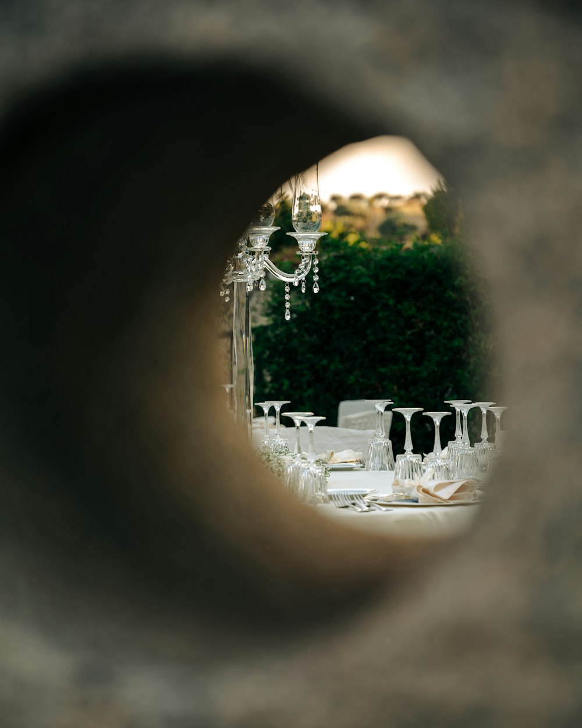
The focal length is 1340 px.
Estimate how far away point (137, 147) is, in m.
1.765
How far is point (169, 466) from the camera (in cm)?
190.6
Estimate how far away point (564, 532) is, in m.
1.581
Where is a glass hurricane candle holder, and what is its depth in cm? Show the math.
Position in the image: (306, 201)
Endpoints: (306, 232), (310, 166)
Apparent span = sqrt((310 - 306)^2 + (232 - 166)^2) = 66 px
Actual span: about 16.2 cm
Distance from the camera = focal length * actual span / apparent span = 1340 * 16.2 / 66 = 328.9 cm
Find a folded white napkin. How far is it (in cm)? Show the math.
Position in the image: (439, 489)
Endpoints: (395, 484), (478, 494)
Apparent span = sqrt((478 - 395)^2 + (494 - 484)^2) = 84 px
Actual span: about 18.4 cm
Distance from the camera = focal length * actual span / apparent span = 1340 * 18.4 / 84 = 293.5 cm
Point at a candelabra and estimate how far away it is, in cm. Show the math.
Position in the image: (256, 271)
Endpoints: (235, 416), (316, 165)
Apparent span = sqrt((316 - 235)^2 + (416 - 165)^2) = 264 px
Actual span: about 64.8 cm
Distance from the camera = focal length * actual span / apparent span = 1340 * 64.8 / 264 = 328.9 cm
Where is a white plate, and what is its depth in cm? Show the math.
Position in the image: (416, 504)
Endpoints: (368, 499), (480, 502)
Apparent span = sqrt((480 - 368)^2 + (502 - 499)^2) = 112 px
Actual span: about 24.6 cm
Distance from the camera = focal length * actual span / apparent span = 1340 * 24.6 / 112 = 294.3 cm
